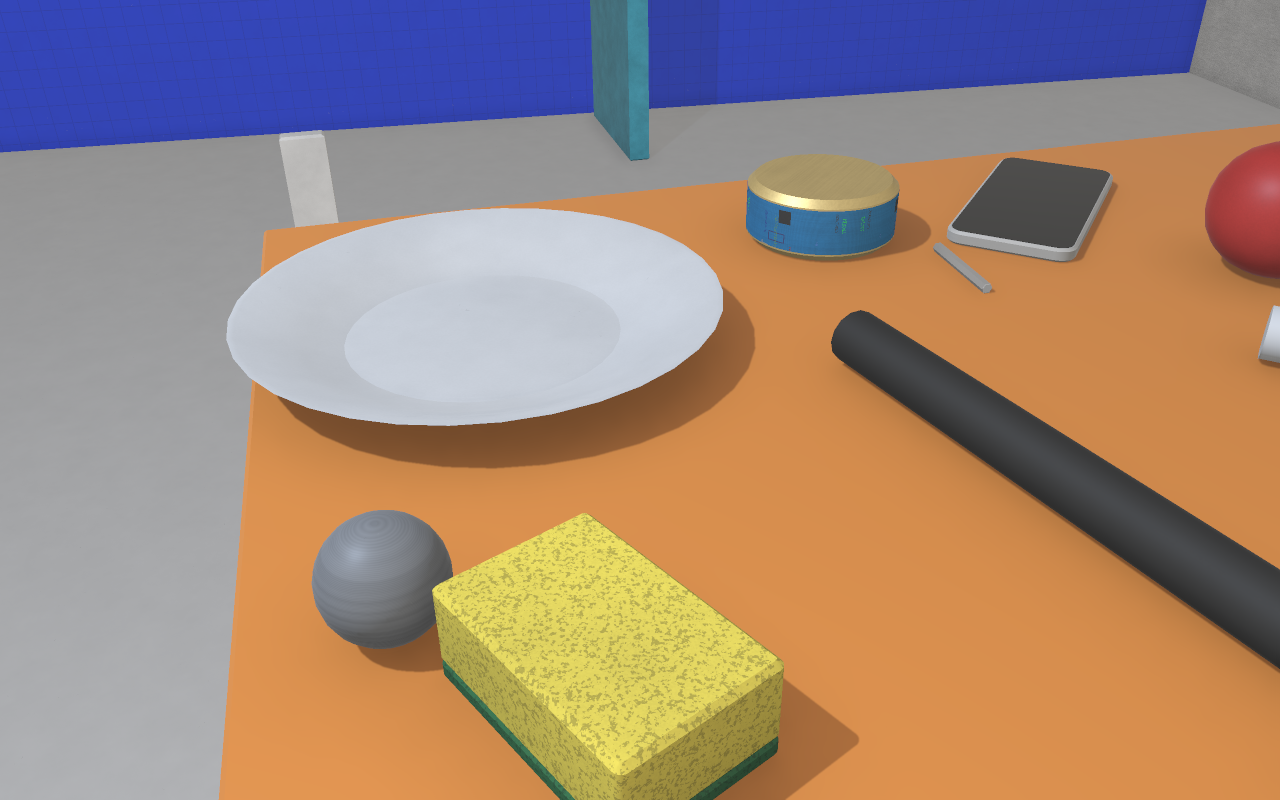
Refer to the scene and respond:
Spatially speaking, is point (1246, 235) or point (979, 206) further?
point (979, 206)

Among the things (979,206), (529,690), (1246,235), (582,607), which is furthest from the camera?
(979,206)

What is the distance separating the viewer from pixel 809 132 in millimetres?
3177

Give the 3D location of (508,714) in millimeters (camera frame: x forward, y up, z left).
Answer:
(299, -87, 36)

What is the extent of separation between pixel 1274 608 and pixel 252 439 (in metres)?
0.373

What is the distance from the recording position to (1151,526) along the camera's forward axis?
1.164 ft

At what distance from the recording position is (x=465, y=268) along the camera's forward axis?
57.8 cm

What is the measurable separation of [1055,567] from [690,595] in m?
0.143

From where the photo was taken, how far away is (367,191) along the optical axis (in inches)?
110.00

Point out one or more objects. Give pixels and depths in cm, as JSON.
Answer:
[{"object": "can", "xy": [821, 206], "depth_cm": 57.8}]

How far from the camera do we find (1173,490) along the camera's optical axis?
1.344ft

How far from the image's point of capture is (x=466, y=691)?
0.320m

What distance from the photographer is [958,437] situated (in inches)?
16.77

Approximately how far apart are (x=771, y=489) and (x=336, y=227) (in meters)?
0.356

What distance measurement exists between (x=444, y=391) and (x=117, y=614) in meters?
1.165

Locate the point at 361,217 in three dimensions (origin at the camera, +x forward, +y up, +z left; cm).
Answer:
(263.8, 44.4, 67.8)

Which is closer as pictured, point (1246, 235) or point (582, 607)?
point (582, 607)

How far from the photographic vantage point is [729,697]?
0.277 m
